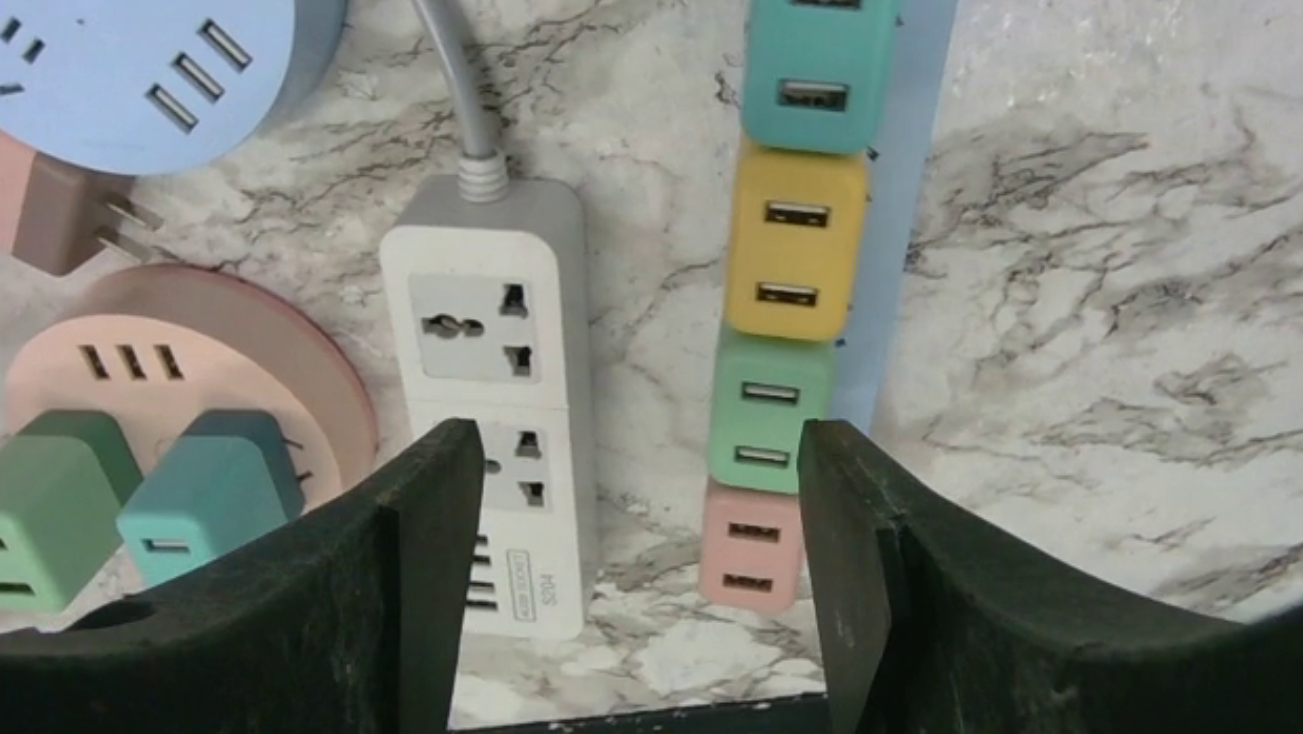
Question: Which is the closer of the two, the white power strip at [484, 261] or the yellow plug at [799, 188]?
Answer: The yellow plug

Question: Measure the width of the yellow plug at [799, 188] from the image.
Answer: Approx. 25 mm

